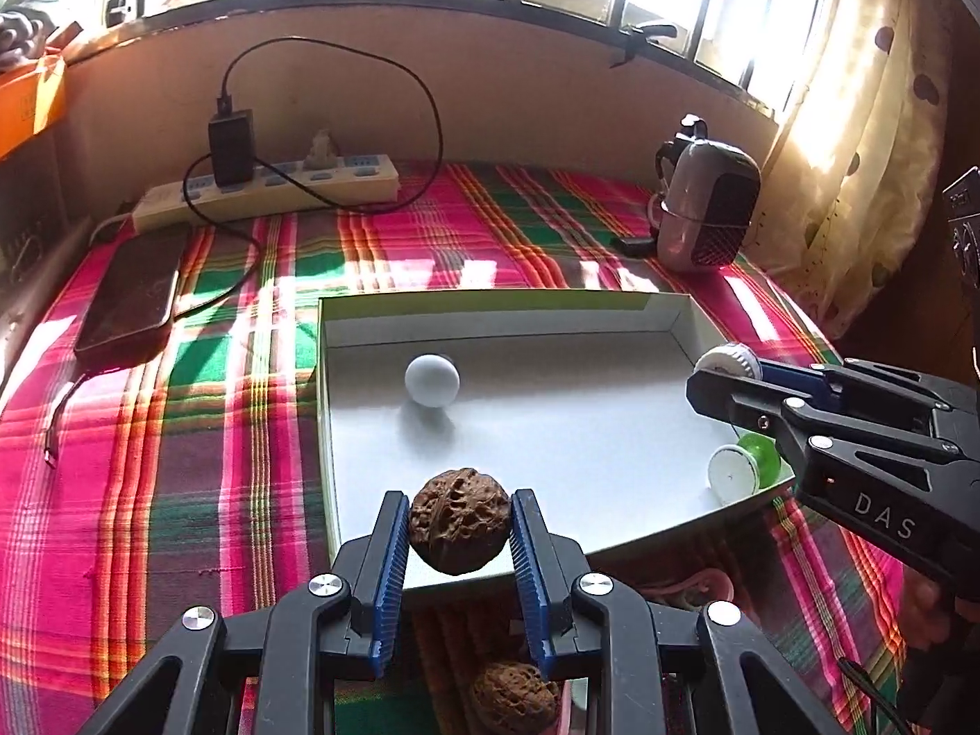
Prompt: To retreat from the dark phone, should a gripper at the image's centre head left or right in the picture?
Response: right

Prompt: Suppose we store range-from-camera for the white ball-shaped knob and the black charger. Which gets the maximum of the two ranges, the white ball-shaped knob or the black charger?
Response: the black charger

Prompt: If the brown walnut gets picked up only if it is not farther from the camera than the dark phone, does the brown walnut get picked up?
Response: yes

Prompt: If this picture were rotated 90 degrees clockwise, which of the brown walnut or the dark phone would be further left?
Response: the brown walnut

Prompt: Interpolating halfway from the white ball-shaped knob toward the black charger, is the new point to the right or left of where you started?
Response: left

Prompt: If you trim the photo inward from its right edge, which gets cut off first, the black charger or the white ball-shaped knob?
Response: the white ball-shaped knob

